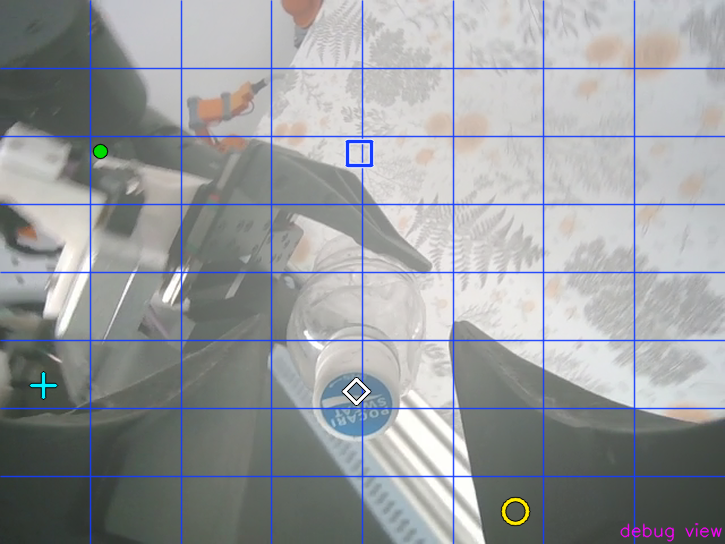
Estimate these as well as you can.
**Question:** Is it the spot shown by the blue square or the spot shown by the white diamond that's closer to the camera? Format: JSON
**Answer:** {"answer": "spot shown by the white diamond"}

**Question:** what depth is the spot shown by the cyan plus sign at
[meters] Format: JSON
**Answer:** {"answer_m": 1.118}

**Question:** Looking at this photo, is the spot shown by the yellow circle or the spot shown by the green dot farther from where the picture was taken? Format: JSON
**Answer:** {"answer": "spot shown by the green dot"}

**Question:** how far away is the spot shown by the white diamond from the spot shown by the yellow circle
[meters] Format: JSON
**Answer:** {"answer_m": 0.068}

